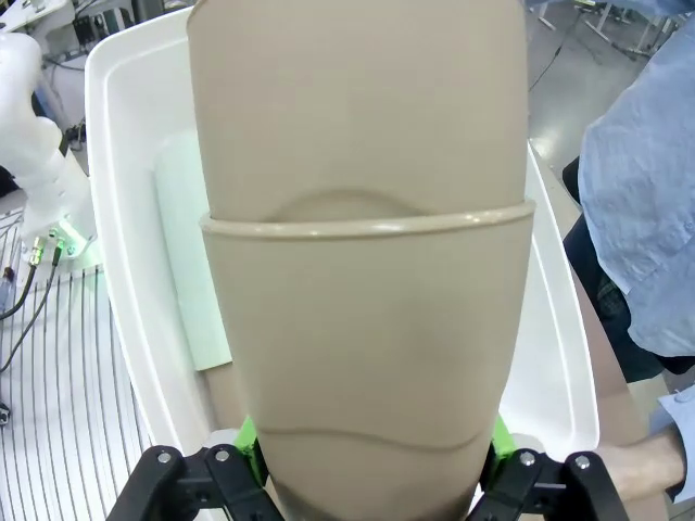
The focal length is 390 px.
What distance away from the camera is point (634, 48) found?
10.406ft

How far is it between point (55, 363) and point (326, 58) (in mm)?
712

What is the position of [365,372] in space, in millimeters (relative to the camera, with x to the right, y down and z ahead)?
(4, 20, 76)

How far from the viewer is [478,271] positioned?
7.2 cm

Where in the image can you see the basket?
(109, 163)

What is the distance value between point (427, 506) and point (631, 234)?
53.1cm

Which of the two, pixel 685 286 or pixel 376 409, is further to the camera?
pixel 685 286

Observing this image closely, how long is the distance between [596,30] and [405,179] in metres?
5.089

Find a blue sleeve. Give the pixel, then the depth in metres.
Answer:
[642, 217], 0.419 metres

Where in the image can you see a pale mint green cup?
[190,261]

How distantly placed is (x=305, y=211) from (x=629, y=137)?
549 millimetres

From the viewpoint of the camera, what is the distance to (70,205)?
556 mm

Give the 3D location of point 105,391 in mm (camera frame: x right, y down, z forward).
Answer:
(-386, 188, 519)

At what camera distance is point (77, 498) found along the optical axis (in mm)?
429

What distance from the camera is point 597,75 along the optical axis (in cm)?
262.5

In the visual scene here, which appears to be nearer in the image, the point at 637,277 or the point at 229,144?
the point at 229,144

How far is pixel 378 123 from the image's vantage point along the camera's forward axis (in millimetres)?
62

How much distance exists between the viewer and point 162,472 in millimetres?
85

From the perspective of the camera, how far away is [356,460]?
86 mm
